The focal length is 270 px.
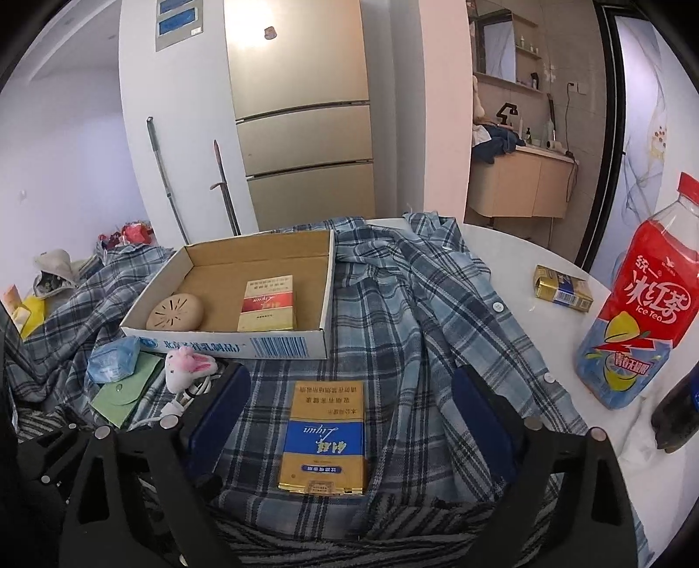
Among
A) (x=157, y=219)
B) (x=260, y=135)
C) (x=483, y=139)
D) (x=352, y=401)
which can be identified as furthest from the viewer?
(x=157, y=219)

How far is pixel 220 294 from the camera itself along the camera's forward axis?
323 mm

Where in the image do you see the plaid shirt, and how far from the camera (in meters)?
(420, 315), 0.256 meters

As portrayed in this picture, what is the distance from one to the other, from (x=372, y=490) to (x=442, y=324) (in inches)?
6.14

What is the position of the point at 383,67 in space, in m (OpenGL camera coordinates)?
(0.201, 1.274, -1.119)

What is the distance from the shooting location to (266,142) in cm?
89.8

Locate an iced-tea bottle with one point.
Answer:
(634, 315)

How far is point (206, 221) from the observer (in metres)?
1.554

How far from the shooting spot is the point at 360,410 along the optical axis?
17.4 cm

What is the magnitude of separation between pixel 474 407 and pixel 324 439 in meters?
0.114

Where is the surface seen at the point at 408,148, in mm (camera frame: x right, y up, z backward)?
(318, 756, -1251)

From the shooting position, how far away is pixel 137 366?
21.8 cm

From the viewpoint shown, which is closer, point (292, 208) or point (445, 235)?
point (445, 235)

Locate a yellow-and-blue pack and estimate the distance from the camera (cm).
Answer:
(323, 437), 16.1 cm

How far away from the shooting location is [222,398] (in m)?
0.079

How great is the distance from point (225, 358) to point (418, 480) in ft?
0.666

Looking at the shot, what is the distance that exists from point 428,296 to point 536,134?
6.528 feet

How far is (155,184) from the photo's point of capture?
4.336 ft

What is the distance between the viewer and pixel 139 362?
22.3 cm

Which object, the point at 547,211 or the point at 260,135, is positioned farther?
the point at 547,211
